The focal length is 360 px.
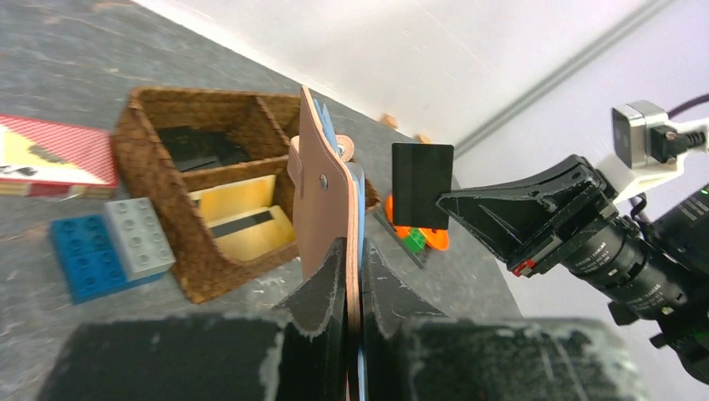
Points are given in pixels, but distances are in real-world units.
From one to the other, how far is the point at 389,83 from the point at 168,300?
0.620m

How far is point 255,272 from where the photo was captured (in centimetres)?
35.2

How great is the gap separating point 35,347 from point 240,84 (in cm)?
41.7

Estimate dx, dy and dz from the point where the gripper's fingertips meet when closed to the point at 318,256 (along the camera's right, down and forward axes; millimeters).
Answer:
(-17, 6, 16)

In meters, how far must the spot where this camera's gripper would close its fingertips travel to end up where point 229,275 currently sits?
0.189

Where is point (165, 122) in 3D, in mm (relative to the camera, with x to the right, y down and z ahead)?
(-206, -84, 380)

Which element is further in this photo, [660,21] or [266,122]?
[660,21]

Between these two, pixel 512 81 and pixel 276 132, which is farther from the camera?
pixel 512 81

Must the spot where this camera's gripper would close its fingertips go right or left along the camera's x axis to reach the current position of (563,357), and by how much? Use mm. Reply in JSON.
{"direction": "right", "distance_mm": 20}

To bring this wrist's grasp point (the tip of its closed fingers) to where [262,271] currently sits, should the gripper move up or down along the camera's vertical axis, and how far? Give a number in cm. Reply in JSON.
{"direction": "down", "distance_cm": 5.5}

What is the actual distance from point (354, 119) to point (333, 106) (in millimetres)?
58

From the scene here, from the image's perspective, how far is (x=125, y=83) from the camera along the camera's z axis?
1.339 ft

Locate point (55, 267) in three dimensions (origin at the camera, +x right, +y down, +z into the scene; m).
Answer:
(-0.232, 0.051, 0.272)

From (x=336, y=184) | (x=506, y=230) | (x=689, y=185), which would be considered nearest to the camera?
(x=336, y=184)

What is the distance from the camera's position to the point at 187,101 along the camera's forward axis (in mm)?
370

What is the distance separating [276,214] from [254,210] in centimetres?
2.9

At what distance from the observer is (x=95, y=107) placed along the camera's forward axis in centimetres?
36.6

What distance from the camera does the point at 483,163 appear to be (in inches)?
38.50

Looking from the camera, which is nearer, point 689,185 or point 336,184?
point 336,184

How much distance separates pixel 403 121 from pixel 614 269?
2.173 feet

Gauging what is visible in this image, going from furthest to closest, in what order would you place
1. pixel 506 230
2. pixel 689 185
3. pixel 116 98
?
pixel 689 185
pixel 116 98
pixel 506 230

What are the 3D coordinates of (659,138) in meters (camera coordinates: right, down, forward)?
(0.203, -0.043, 0.243)

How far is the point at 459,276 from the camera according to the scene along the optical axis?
697mm

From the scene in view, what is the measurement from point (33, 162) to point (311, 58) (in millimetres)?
488

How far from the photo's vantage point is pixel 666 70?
2.387 ft

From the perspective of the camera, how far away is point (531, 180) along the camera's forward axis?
1.014ft

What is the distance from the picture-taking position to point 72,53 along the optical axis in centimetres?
38.1
